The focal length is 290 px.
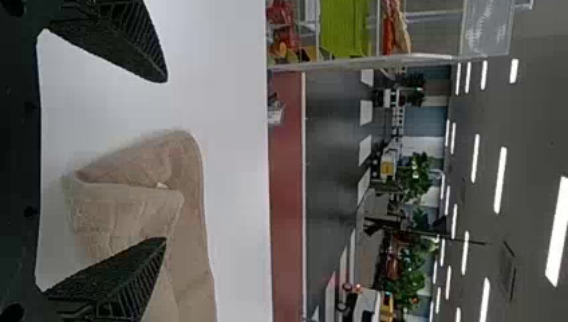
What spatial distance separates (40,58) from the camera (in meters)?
0.227

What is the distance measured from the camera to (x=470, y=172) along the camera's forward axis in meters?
7.812

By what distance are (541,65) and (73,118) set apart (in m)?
5.578

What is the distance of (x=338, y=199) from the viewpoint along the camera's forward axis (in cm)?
480.8

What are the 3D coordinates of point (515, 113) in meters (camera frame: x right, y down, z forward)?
(3.990, -0.802, 4.963)

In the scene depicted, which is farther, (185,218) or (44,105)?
(185,218)

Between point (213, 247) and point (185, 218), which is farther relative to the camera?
point (213, 247)

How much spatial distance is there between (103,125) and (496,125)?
289.87 inches

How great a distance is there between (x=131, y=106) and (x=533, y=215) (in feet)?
17.136

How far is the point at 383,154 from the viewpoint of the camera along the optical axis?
859.5 centimetres

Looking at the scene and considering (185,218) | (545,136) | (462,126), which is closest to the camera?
(185,218)

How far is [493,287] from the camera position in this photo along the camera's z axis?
527.8 centimetres

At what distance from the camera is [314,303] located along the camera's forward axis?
3.863 metres

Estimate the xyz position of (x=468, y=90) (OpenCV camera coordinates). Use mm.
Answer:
(5820, -2189, 9103)

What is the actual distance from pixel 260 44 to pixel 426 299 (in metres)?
12.497

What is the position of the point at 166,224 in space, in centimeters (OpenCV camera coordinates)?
(-14.3, 7.9, 35.3)

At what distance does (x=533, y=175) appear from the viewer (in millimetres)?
4059

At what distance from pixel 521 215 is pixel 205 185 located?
5.499m

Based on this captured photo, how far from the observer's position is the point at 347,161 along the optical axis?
5.325 metres

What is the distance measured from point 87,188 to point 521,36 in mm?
6629

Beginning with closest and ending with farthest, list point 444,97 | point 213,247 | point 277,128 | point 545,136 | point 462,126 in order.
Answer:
point 213,247 < point 277,128 < point 545,136 < point 462,126 < point 444,97

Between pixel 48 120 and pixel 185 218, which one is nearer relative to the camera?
pixel 48 120

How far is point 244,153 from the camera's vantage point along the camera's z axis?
1.690 ft
